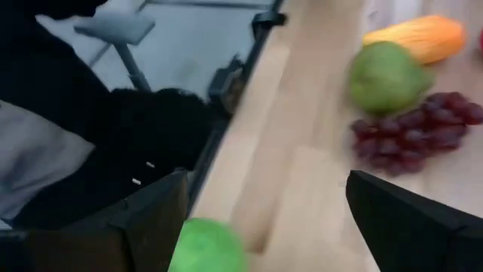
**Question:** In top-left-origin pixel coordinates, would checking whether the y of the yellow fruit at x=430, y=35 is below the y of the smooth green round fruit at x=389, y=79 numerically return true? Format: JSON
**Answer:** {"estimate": "yes"}

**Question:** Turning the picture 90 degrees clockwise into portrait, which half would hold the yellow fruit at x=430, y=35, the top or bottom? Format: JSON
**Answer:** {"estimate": "bottom"}

